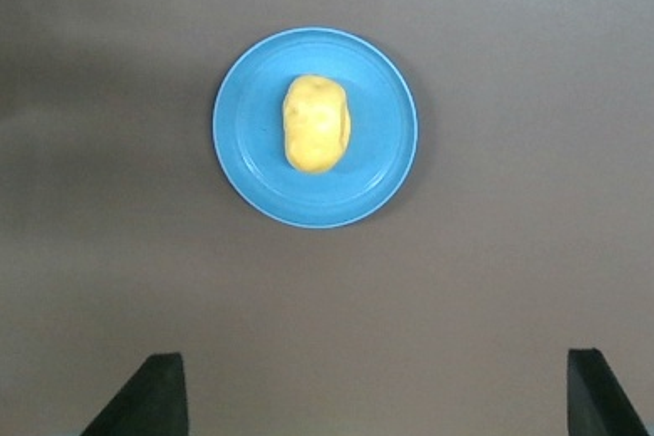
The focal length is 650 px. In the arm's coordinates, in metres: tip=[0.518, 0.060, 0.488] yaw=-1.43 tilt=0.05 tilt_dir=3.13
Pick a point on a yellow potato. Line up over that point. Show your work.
Yellow potato: at (317, 123)
Going straight down, the gripper lands at: (408, 103)
Error right in the image ≈ -0.083 m
Error up in the image ≈ -0.013 m
Image right, in the arm's axes = (cos(yaw), sin(yaw)) = (cos(-1.43), sin(-1.43)) = (0.140, -0.990)
Image up, in the arm's axes = (-sin(yaw), cos(yaw)) = (0.990, 0.140)
Move = error right × image right + error up × image up = -0.083 × (0.140, -0.990) + (-0.013) × (0.990, 0.140) = (-0.024, 0.080) m
Goal = tip + move = (0.518, 0.060) + (-0.024, 0.080) = (0.494, 0.140) m
Distance to move = √((-0.024)² + 0.080²) = 0.084 m
Lined up to begin with (within 0.02 m)? 0.084 ≥ 0.02, so no
